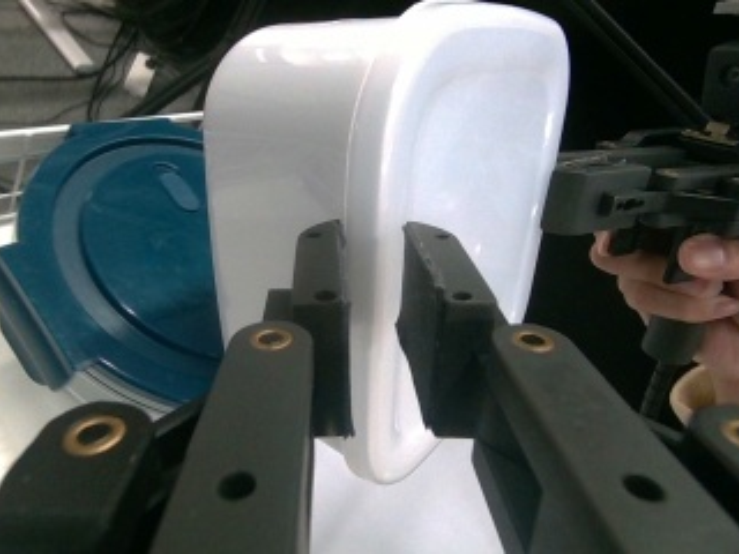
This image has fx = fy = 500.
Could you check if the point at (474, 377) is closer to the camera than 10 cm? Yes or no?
Yes
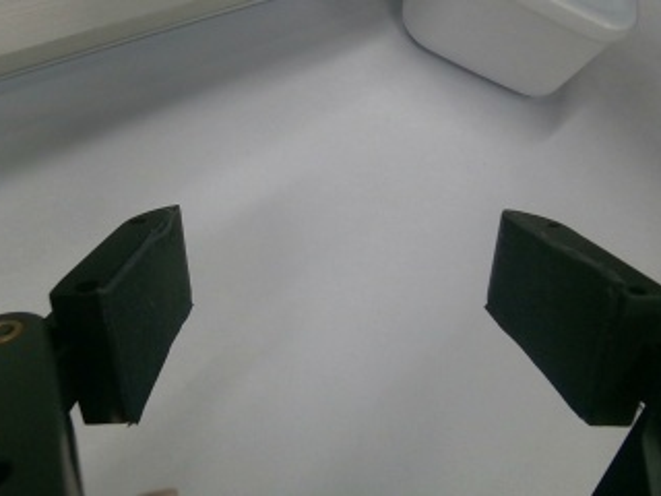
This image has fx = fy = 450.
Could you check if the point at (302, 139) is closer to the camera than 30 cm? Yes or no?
Yes
